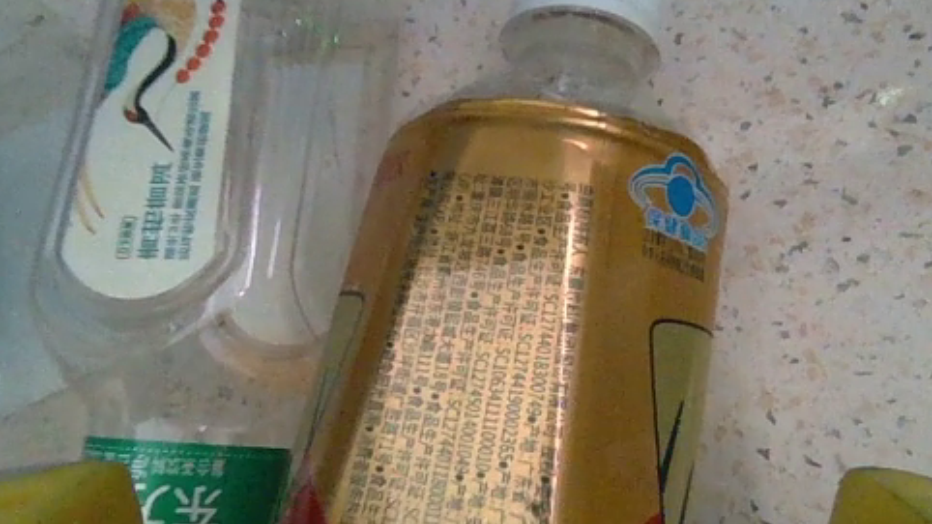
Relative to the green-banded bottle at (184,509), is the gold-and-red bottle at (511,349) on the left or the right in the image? right
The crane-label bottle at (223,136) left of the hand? Yep.
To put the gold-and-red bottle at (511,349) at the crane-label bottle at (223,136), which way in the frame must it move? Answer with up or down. up
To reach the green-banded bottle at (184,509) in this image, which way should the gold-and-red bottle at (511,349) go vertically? down
